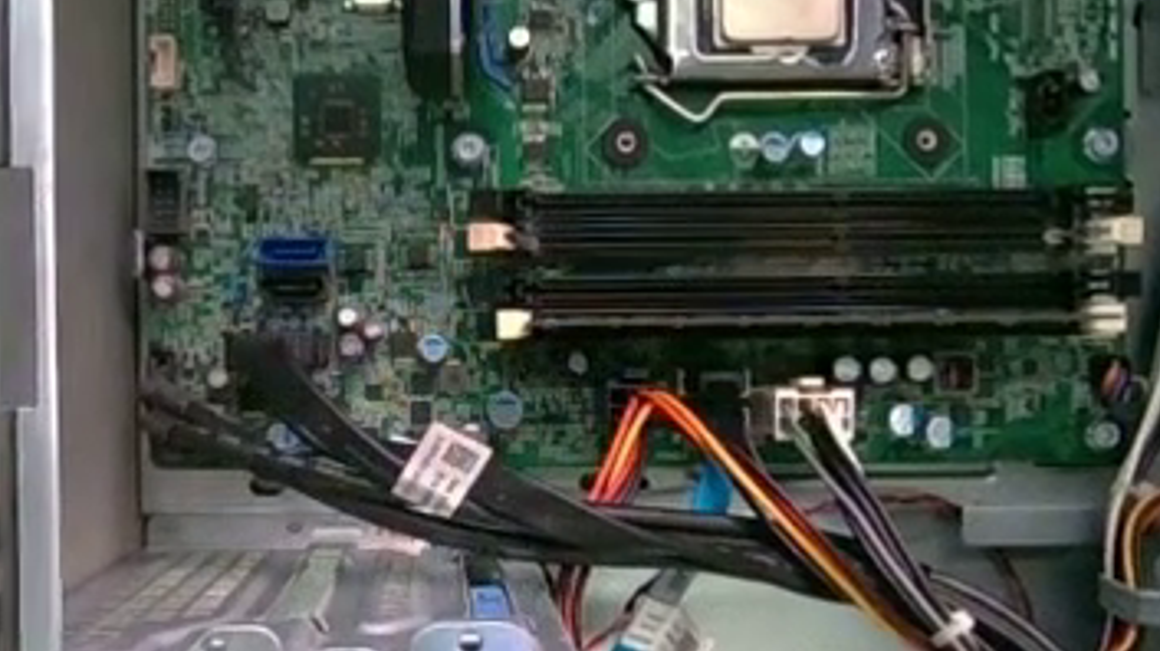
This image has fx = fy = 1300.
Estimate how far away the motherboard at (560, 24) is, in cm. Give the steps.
Real size ≈ 24.5 cm
Edges: (146, 24), (1125, 24)
Apparent size = 1125 − 146 = 979 px
Depth = focal length × real size ÷ apparent size = 1300 × 24.5 ÷ 979 = 32.5 cm
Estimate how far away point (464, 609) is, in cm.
22.3
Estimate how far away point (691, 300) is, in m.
0.311
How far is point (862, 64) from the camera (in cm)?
31.8
